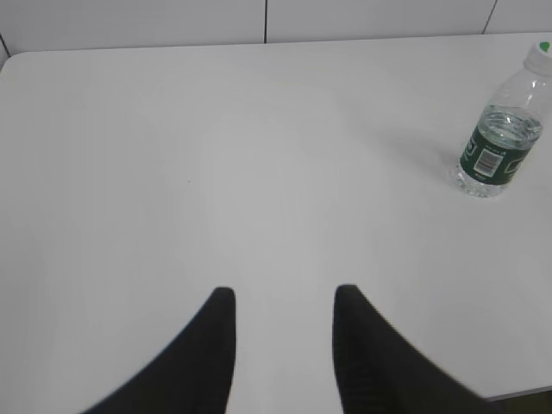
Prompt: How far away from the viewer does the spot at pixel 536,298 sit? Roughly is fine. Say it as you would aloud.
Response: Thirty-seven centimetres.

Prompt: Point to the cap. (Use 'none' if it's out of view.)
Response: 540,53

